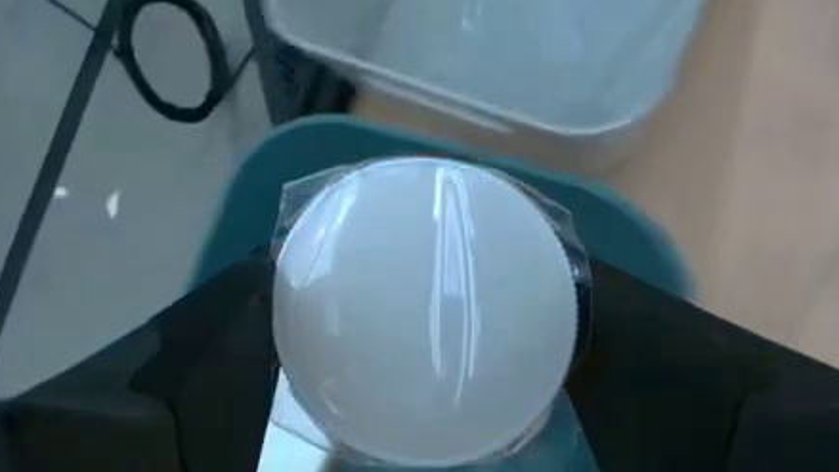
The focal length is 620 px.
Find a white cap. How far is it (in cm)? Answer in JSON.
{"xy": [425, 287], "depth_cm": 9.0}
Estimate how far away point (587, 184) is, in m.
0.16
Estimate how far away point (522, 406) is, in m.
0.09
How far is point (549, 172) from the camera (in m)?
0.17
